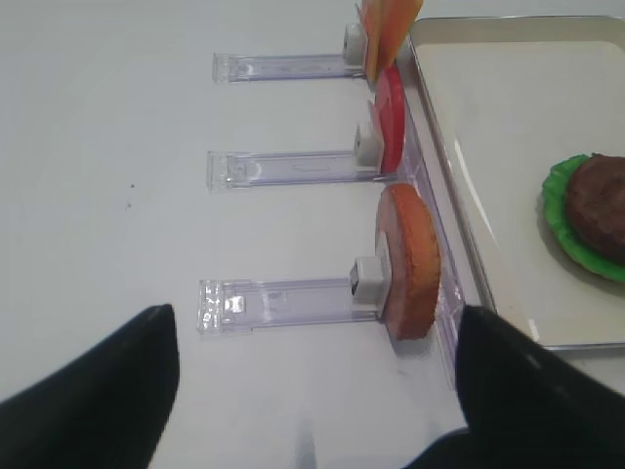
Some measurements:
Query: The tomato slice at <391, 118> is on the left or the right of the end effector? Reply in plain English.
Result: In this image, the tomato slice at <391, 118> sits on the gripper's right.
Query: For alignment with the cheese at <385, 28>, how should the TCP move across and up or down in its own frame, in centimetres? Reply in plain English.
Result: The in-plane displacement from the gripper axis to the cheese at <385, 28> amounts to 6.8 centimetres to the right and 6.7 centimetres up.
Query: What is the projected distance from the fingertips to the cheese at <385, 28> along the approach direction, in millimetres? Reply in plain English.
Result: The approach depth from the fingertips to the cheese at <385, 28> is about 363 millimetres.
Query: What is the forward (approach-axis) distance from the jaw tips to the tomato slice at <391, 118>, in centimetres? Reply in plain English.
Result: The remaining forward travel before the fingers are even with the tomato slice at <391, 118> is 25.9 centimetres.
